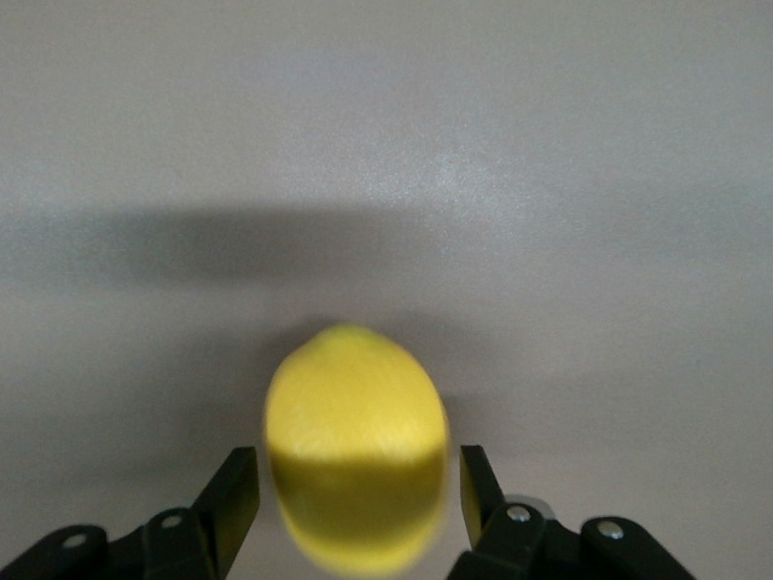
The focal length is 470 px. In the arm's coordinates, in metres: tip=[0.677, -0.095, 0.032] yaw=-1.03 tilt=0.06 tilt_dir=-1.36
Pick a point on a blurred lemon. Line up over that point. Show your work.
Blurred lemon: pixel (355, 442)
Where the gripper would land: (358, 462)
Offset right in the picture ≈ -0.001 m
Offset up in the picture ≈ 0.020 m
Picture right, in the arm's axes = (cos(yaw), sin(yaw)) = (cos(-1.03), sin(-1.03)) = (0.515, -0.857)
Picture up, in the arm's axes = (-sin(yaw), cos(yaw)) = (0.857, 0.515)
Move = offset right × picture right + offset up × picture up = -0.001 × (0.515, -0.857) + 0.020 × (0.857, 0.515) = (0.017, 0.011) m
Goal = tip + move = (0.677, -0.095) + (0.017, 0.011) = (0.694, -0.084) m
Distance to move = √(0.017² + 0.011²) = 0.02025 m
Lined up already (within 0.02 m)? 0.02025 ≥ 0.02, so no
